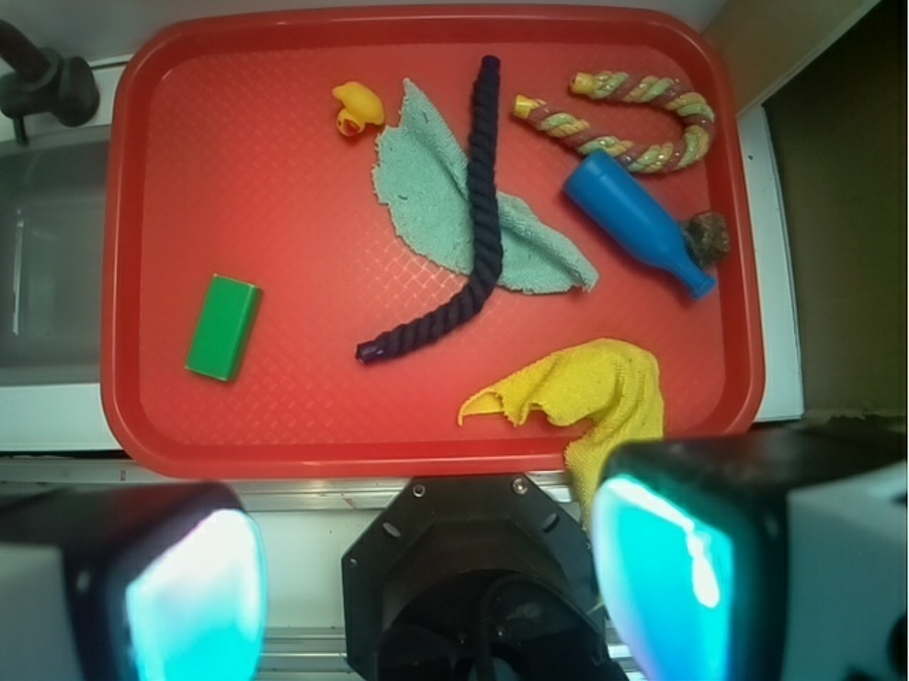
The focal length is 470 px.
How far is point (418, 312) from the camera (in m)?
0.317
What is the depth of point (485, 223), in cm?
30.7
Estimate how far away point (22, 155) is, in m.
0.329
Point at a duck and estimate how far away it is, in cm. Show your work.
Location: (358, 107)
Endpoints: (349, 83), (364, 130)
Span in pixels = √((364 - 349)² + (130 - 83)²) = 49 px
Real span ≈ 3.3 cm
Depth = focal length × real span / span in pixels = 470 × 3.3 / 49 = 31.7 cm
